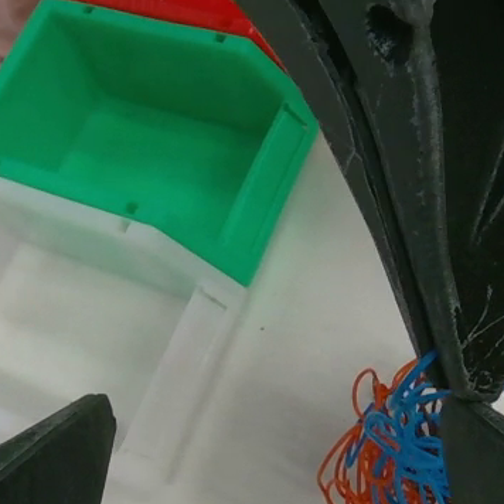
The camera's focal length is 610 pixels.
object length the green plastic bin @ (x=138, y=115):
183 mm.
